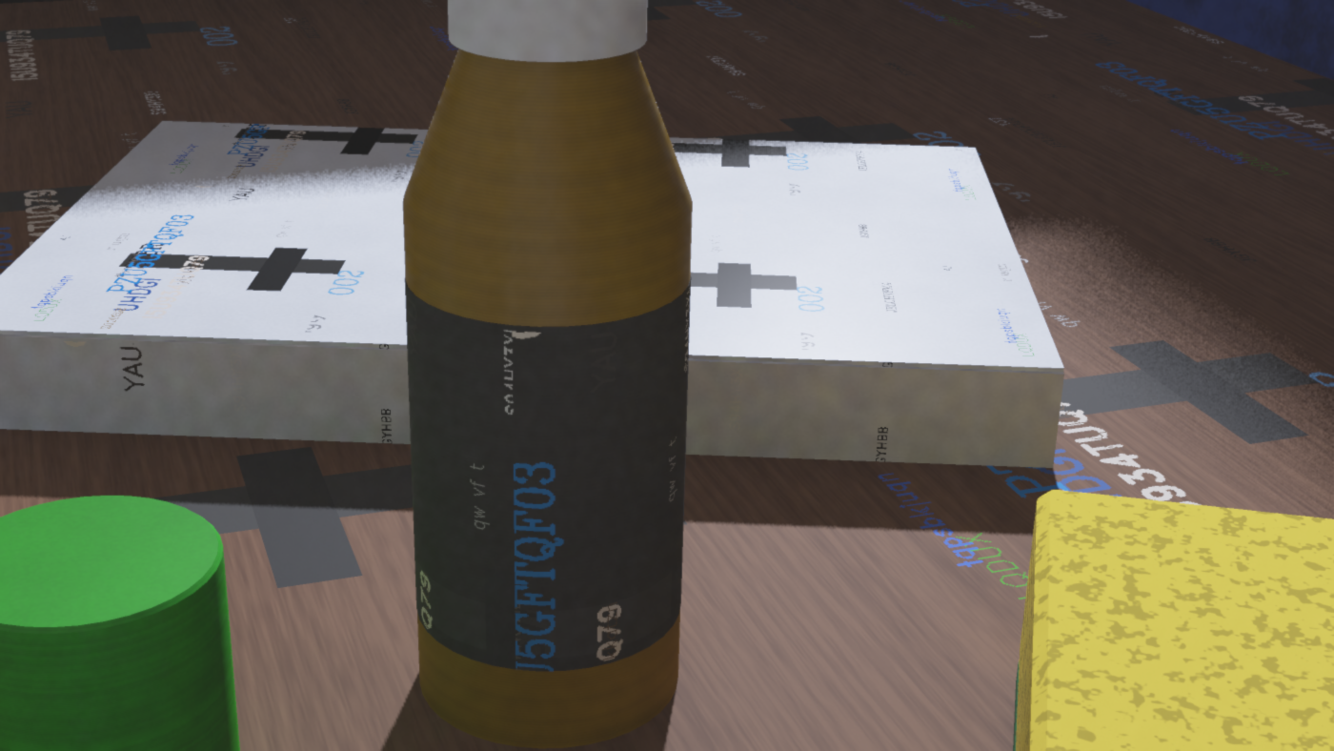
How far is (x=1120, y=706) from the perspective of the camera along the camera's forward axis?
0.823 feet

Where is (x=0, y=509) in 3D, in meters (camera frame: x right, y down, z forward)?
(-0.136, 0.027, 0.377)

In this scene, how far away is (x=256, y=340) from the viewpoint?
15.81 inches

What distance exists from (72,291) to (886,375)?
0.614ft

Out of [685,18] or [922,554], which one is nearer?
[922,554]

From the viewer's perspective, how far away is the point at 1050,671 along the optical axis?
25.8 centimetres

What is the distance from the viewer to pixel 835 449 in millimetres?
406

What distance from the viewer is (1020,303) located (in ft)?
1.417

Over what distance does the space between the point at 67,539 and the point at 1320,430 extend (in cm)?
28.6

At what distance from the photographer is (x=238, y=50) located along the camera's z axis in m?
0.732

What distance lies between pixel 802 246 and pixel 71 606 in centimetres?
24.9

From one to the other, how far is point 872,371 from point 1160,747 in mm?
165

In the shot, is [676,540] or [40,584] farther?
[676,540]

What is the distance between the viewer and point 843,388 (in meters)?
0.400

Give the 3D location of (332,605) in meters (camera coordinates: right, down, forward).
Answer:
(-0.063, 0.043, 0.345)

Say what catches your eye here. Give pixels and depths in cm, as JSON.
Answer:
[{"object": "bottle", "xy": [548, 377], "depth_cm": 27.8}]

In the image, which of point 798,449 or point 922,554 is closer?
point 922,554

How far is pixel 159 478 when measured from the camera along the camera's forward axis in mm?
391
